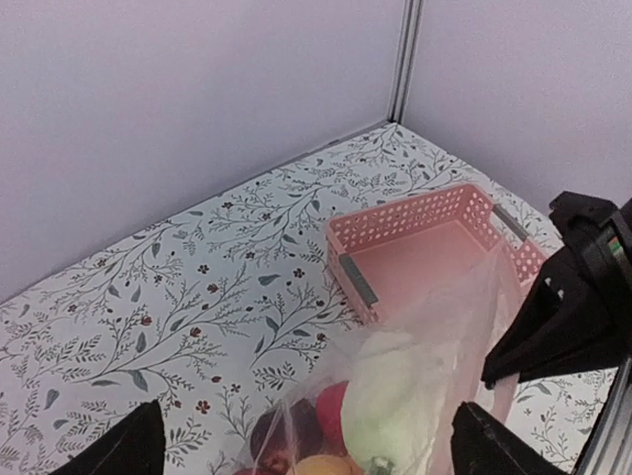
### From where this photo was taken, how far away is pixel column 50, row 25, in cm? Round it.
32

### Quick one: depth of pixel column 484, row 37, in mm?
664

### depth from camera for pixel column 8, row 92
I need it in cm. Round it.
33

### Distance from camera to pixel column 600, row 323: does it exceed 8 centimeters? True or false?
true

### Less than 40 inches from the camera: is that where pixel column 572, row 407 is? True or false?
true

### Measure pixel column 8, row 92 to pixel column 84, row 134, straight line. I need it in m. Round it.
0.13

